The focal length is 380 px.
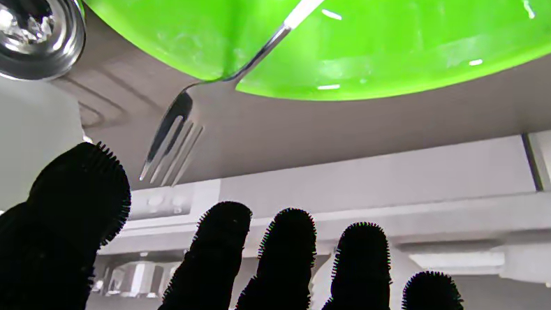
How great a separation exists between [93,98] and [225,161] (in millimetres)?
177

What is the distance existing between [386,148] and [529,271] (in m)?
0.15

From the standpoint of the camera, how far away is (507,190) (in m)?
0.35

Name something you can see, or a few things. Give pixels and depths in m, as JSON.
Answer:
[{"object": "round bowl", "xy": [17, 18], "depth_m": 0.097}, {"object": "fork", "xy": [171, 139], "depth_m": 0.164}]

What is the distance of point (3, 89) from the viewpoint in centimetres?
18.0

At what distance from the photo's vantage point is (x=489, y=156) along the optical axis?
37.3cm

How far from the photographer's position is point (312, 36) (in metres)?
0.16

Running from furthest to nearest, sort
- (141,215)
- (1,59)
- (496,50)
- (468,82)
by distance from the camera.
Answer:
(141,215) → (468,82) → (496,50) → (1,59)

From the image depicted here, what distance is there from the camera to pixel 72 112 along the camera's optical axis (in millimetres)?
220

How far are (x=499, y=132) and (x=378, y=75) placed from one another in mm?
254

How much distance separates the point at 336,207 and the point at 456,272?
0.397 ft

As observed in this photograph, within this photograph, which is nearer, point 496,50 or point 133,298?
point 496,50

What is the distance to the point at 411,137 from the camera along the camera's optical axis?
371 millimetres

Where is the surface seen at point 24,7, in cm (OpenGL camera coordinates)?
(-6.7, 3.9, -9.6)

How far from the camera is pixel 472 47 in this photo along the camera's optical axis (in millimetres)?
155

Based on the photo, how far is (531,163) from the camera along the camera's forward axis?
1.170 ft

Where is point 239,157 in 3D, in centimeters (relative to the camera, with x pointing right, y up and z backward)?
(-4.0, -0.3, -41.1)

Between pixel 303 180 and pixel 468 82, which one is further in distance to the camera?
pixel 303 180
